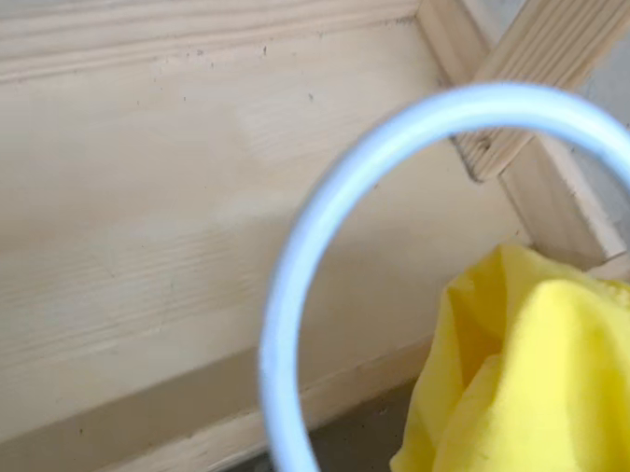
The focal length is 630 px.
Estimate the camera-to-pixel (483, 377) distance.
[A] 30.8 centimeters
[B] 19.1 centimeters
B
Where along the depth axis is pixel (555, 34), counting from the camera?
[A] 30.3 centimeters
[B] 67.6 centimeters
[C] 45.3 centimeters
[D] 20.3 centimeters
A
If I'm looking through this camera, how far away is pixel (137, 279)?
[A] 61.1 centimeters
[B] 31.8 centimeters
B
